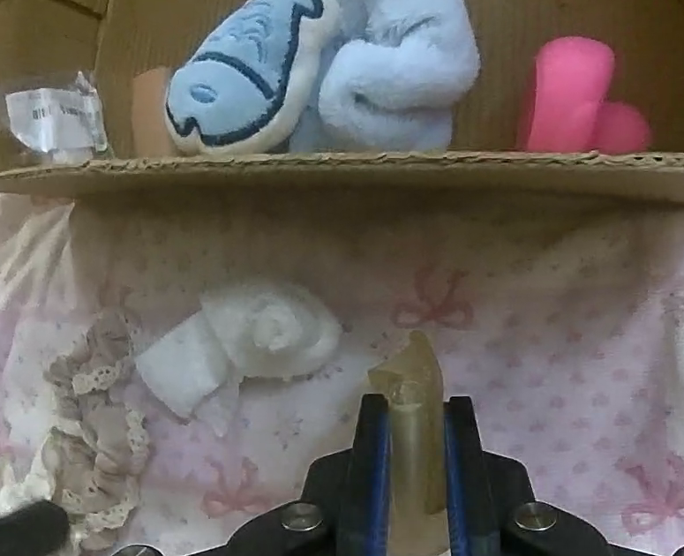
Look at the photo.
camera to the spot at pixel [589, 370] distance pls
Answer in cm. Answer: 13.6 cm.
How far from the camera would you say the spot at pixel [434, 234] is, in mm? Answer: 169 mm.
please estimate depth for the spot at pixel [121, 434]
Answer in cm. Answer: 16.9 cm.
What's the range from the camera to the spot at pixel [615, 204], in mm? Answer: 151 mm.
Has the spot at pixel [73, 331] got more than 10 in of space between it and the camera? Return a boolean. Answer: False
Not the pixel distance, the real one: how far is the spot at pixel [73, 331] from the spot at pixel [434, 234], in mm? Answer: 151 mm.
